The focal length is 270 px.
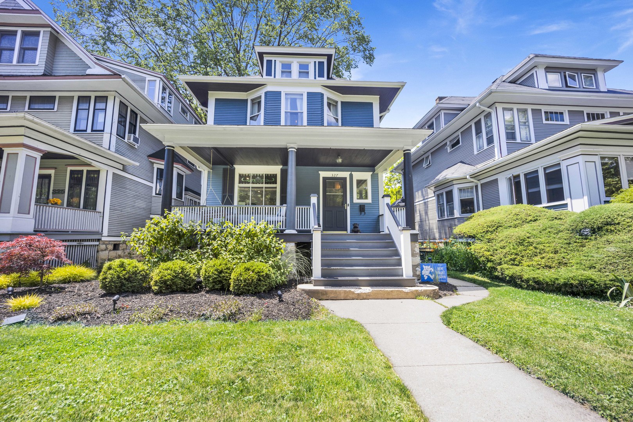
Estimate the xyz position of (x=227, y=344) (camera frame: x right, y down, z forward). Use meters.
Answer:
(-1.00, 1.51, 3.06)

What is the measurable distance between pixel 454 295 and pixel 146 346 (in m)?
5.85

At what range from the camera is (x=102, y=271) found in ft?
17.5

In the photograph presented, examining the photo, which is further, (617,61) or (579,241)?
(617,61)

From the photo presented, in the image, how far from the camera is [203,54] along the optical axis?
19375 millimetres

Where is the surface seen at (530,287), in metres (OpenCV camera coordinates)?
(4.94, 1.78, 6.27)

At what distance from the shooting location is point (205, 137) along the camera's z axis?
323 inches

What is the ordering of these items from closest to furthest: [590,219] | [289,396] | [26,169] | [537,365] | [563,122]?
1. [289,396]
2. [537,365]
3. [590,219]
4. [26,169]
5. [563,122]

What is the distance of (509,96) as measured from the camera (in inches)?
464

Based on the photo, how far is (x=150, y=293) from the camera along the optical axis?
5422 millimetres

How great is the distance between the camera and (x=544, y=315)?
13.6 ft

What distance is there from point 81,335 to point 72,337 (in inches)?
3.5

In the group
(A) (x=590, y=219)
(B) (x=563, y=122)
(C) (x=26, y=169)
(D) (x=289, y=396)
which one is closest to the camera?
(D) (x=289, y=396)

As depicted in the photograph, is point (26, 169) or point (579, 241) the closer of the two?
point (579, 241)

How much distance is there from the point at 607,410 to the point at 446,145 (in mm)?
16682

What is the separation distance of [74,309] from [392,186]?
29.9 meters

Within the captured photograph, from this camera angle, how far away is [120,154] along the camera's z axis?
10.8 metres

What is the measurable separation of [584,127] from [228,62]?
816 inches

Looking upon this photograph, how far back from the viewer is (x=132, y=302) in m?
4.71

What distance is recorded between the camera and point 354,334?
11.5ft

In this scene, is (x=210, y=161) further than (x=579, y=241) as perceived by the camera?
Yes

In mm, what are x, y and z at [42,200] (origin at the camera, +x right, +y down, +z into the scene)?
(-10973, -415, 10859)

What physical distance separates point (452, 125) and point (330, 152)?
9.14 metres
